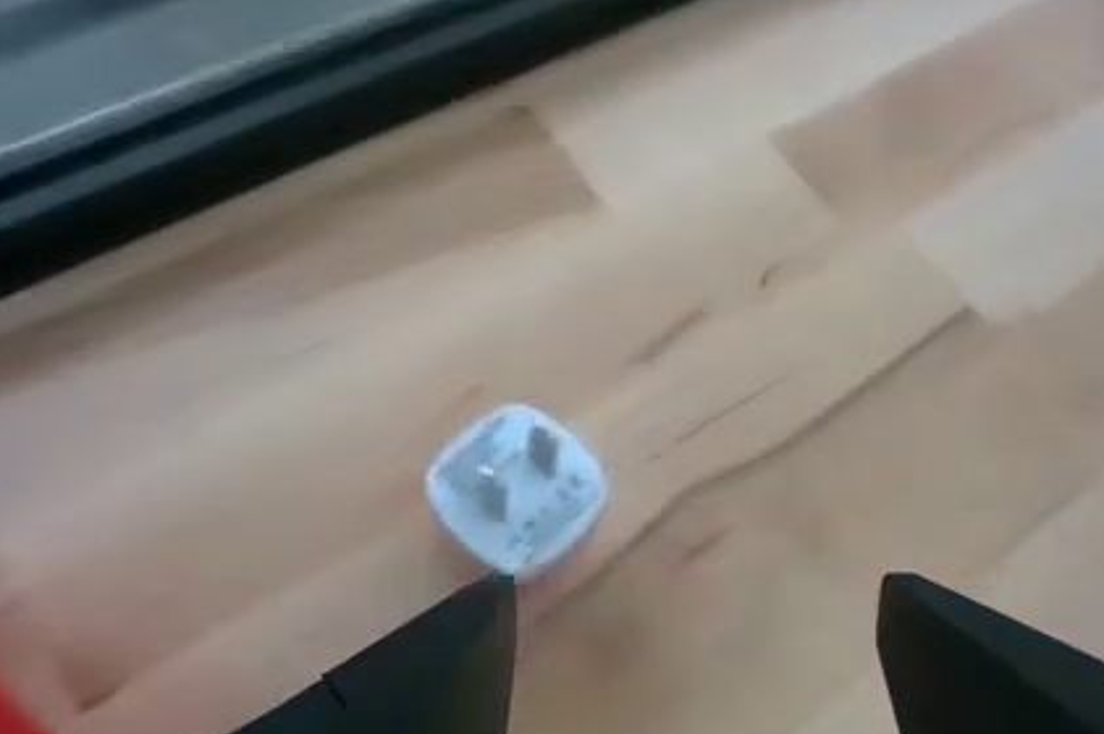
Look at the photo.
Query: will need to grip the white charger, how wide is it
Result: 3.0 centimeters
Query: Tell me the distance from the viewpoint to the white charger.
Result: 15.7 centimeters
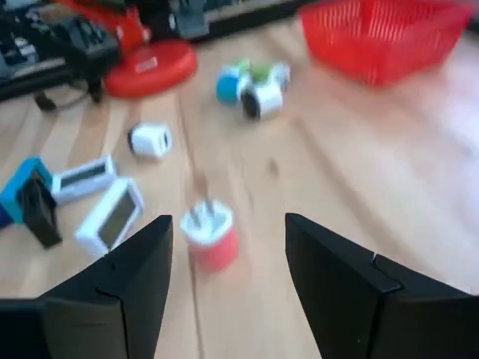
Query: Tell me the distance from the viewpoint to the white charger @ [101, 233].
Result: 23.6 centimeters
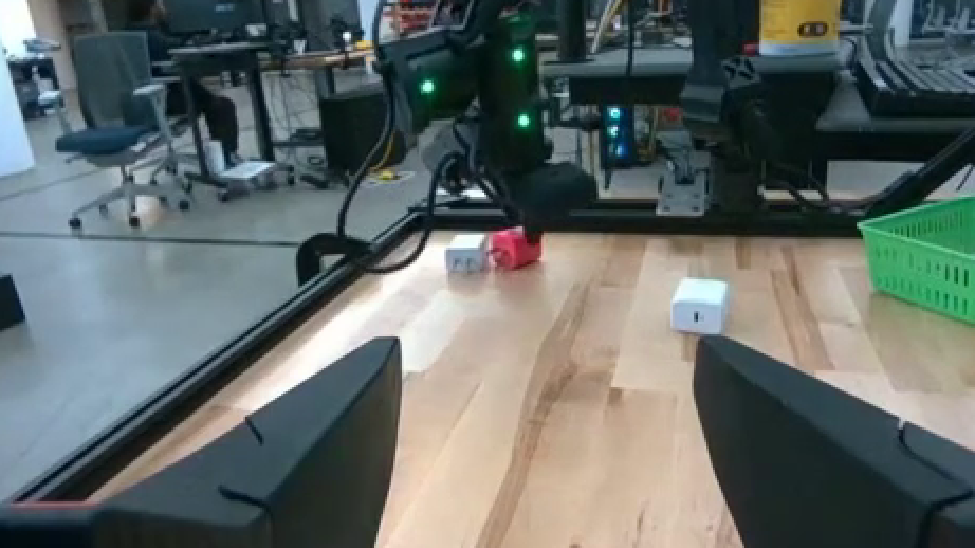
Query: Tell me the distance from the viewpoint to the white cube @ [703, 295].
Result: 52.2 centimeters
